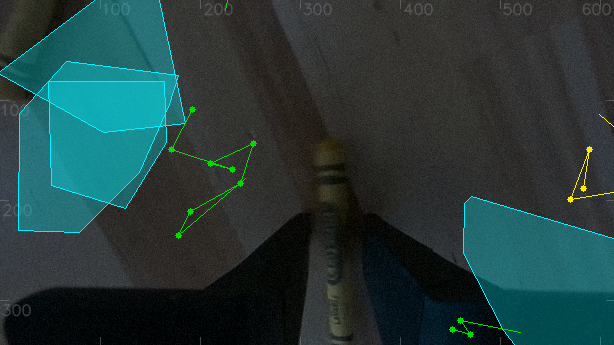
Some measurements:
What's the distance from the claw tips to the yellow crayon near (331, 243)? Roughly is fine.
1 cm
